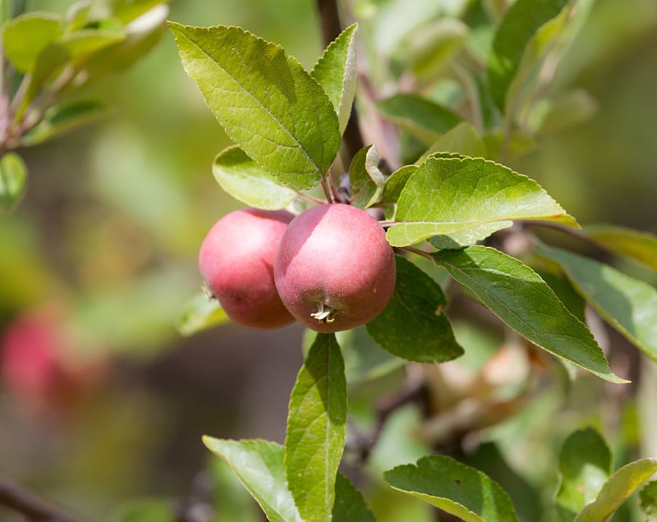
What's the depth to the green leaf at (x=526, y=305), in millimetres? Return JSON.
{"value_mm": 434}
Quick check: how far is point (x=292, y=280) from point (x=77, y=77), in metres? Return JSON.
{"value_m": 0.223}
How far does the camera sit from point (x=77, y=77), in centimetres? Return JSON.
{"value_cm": 60.2}
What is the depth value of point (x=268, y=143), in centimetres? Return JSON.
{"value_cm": 44.5}
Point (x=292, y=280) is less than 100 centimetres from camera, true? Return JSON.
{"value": true}
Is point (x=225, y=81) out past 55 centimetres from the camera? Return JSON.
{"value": false}
